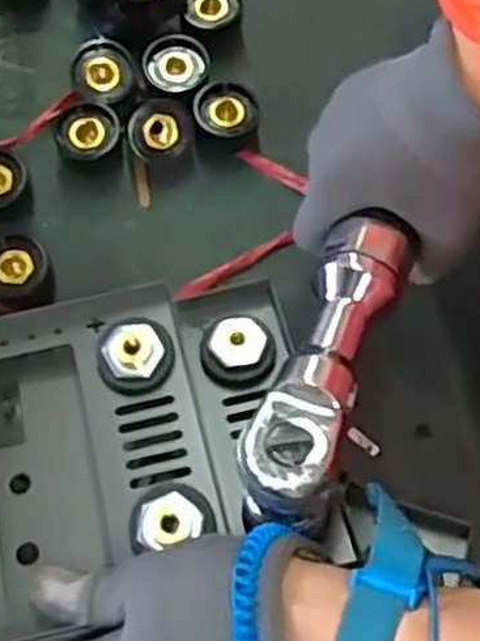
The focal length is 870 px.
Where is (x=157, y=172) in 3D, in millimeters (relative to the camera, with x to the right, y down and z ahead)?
(-48, -86, 502)

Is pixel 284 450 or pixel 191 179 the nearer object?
pixel 284 450

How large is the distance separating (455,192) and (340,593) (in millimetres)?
173

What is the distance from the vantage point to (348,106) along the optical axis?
1.311ft

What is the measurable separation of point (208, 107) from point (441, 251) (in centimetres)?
17.3

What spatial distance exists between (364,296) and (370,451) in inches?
4.93

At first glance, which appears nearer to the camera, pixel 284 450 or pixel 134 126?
pixel 284 450

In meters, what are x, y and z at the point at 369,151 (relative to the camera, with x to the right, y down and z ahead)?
(0.055, -0.073, 0.377)

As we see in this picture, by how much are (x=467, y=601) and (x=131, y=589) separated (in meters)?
0.126

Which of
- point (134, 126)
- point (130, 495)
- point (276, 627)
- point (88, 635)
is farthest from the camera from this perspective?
point (134, 126)

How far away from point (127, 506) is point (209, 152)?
21.4 cm

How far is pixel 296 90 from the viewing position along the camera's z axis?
1.704 feet

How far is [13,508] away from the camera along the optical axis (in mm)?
406

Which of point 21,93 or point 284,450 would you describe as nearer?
point 284,450

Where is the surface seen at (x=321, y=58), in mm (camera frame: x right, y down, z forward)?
(49, -159, 526)

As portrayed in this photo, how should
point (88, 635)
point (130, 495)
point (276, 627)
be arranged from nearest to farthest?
point (276, 627)
point (88, 635)
point (130, 495)

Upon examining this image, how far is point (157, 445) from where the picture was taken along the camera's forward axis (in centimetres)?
41.3

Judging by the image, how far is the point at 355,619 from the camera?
309 millimetres

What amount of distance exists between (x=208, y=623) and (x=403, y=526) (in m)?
0.083

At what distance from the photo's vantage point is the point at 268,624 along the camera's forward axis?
1.053 feet

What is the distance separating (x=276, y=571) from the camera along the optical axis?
12.89 inches

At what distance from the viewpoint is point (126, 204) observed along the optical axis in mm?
506

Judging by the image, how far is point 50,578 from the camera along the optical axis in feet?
1.197
